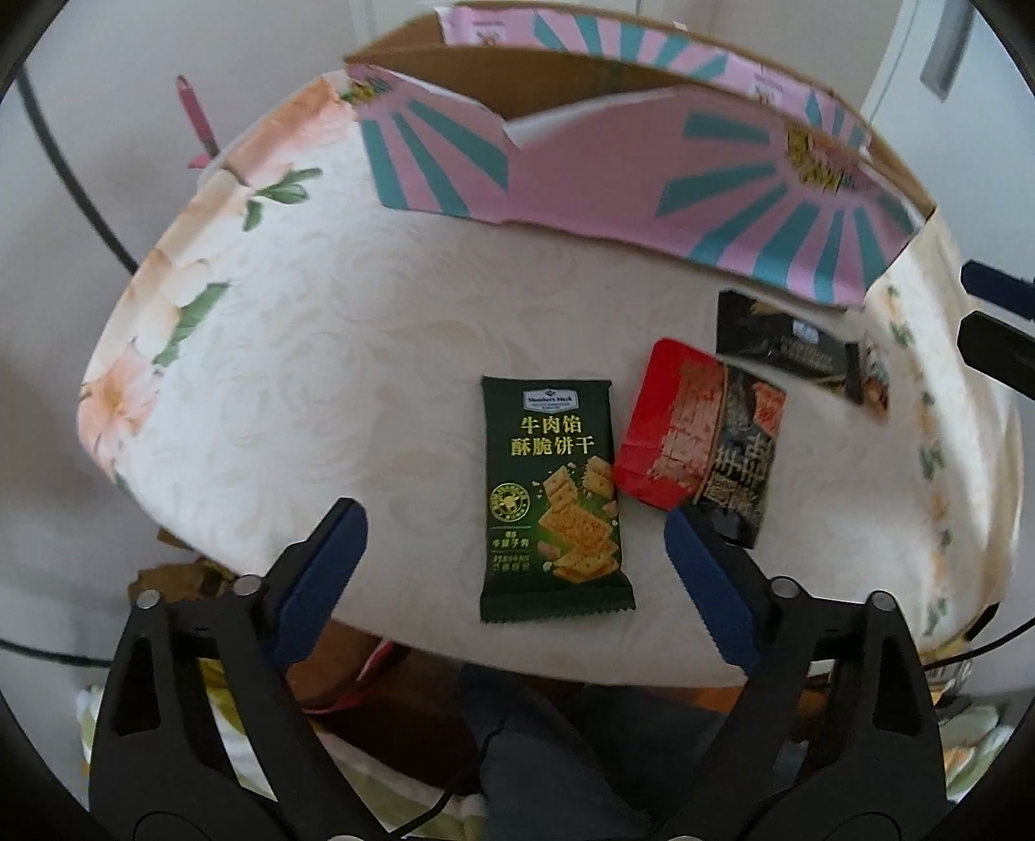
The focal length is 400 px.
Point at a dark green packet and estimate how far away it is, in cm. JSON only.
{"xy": [551, 506], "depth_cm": 13.3}
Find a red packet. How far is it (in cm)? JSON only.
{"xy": [702, 433], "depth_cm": 13.8}
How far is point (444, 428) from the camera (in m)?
0.154
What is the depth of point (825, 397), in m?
0.162
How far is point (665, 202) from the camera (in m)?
0.169
